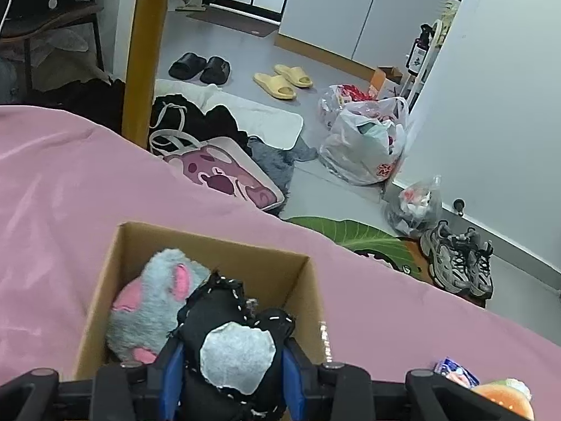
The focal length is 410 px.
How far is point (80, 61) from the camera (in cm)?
127.7
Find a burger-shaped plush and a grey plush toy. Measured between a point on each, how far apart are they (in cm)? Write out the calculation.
Burger-shaped plush: pixel (505, 395), depth ≈ 31.8 cm
Grey plush toy: pixel (145, 308), depth ≈ 25.6 cm
Gap across the image ≈ 34.5 cm
Depth gap = 31.8 − 25.6 = 6.2 cm
Straight-line distance = √(gap across the image² + depth gap²) = √(34.5² + 6.2²) = 35.1 cm
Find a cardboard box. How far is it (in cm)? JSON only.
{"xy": [281, 278], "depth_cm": 32.5}
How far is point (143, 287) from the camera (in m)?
0.263
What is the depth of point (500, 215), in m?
1.241
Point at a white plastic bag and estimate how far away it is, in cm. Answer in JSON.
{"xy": [363, 148], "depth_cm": 125.9}
